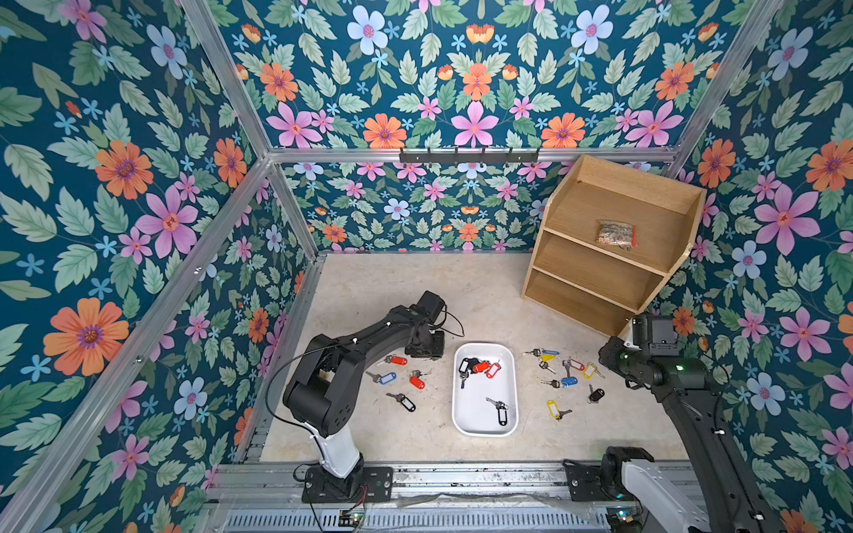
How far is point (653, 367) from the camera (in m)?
0.53
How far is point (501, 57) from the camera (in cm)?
76.8
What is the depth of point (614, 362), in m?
0.69
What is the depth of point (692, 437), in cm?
46.9
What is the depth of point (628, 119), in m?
0.89
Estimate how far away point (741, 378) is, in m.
0.78
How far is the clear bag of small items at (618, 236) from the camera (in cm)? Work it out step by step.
Opposite edges: (597, 233), (638, 238)
True size ≈ 9.7 cm
Apparent size = √((638 - 597)² + (238 - 233)²) = 41 px
Focal length ≈ 330 px
Distance from the camera = focal length · true size / apparent size = 330 · 9.7 / 41 = 78.1 cm
